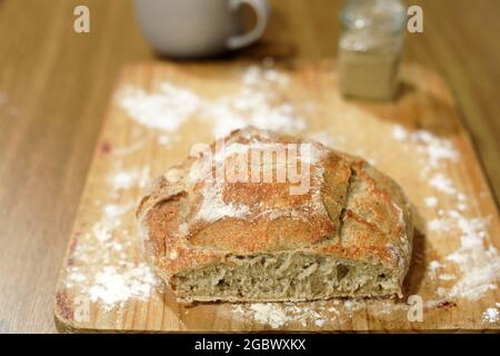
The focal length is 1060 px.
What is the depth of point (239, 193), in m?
0.778
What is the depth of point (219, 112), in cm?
97.8
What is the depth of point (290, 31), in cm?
113.8
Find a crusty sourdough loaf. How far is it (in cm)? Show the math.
Position in the image: (277, 225)
Edge pixels: (139, 218), (412, 231)
Size in the image = sqrt((412 - 139)**2 + (231 - 218)**2) = 273 px
Actual size ~ 20.0 cm
Distance from the camera = focal length * actual size / size in the image = 1060 * 20.0 / 273 = 77.7 cm
